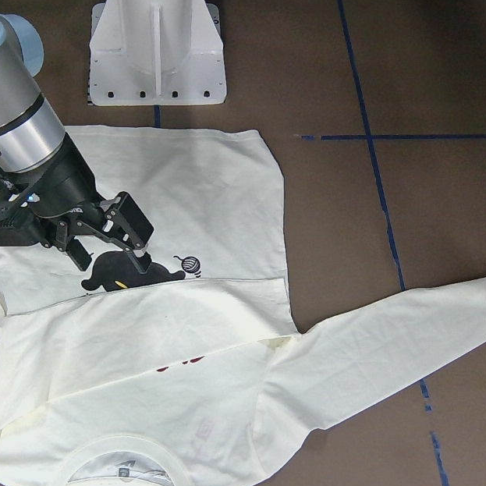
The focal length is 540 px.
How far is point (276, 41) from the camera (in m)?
1.122
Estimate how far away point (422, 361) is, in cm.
84.1
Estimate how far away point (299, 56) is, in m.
1.113
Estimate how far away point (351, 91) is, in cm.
107.0
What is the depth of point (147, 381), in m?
0.810
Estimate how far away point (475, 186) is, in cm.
98.8
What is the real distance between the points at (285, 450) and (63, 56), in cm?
84.8
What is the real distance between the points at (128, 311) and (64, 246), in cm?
24.2
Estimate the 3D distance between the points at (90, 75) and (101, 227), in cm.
58.7
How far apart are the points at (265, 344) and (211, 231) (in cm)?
21.6
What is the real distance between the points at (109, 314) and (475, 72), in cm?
90.4
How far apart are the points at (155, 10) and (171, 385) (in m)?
0.626
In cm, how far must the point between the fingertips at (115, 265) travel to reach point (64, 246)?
6.4
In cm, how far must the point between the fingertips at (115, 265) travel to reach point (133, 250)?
6.9
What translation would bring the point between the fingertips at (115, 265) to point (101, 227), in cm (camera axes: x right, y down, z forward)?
-0.5, -4.0, -6.8
